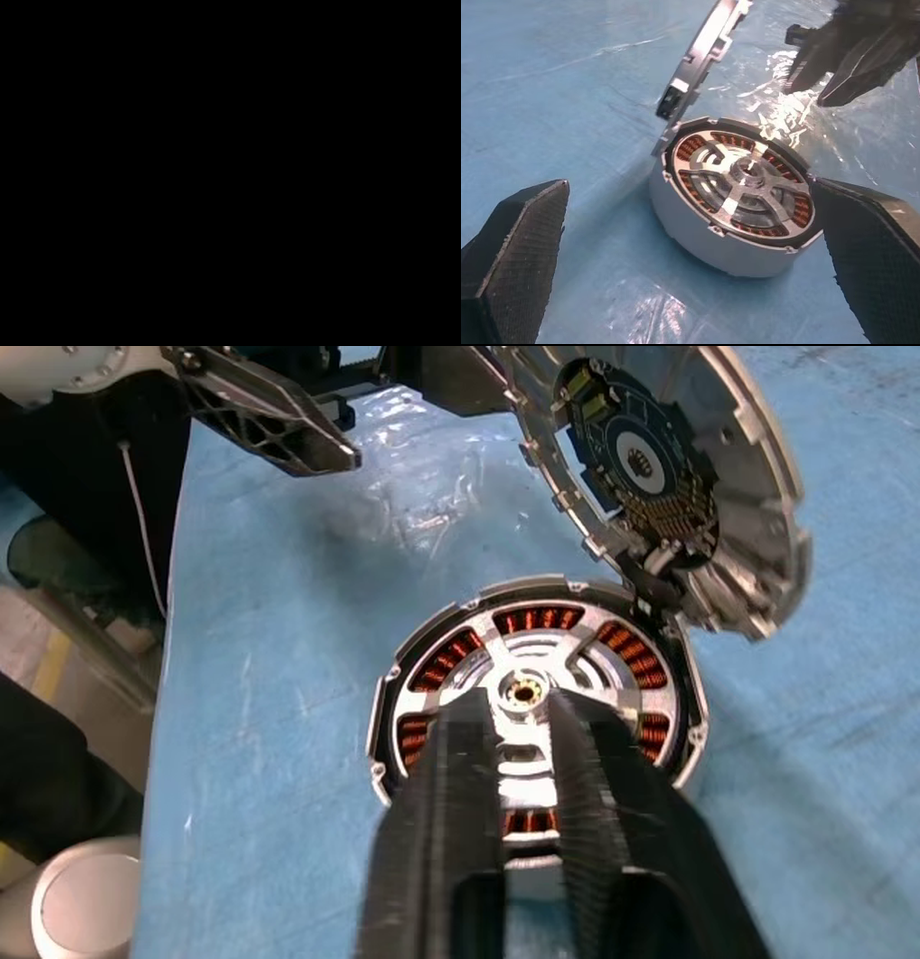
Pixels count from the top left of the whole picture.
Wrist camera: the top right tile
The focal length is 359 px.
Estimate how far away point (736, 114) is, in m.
0.28
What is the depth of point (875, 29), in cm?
20.2
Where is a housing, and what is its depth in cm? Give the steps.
Pixel: (712, 240)
Opposite edges: (660, 149), (809, 245)
Size in pixels = √((809 - 660)² + (245 - 149)²) = 177 px
Actual size ≈ 7.8 cm
Distance = focal length × actual size / size in pixels = 359 × 7.8 / 177 = 15.8 cm
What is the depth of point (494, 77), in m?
0.23
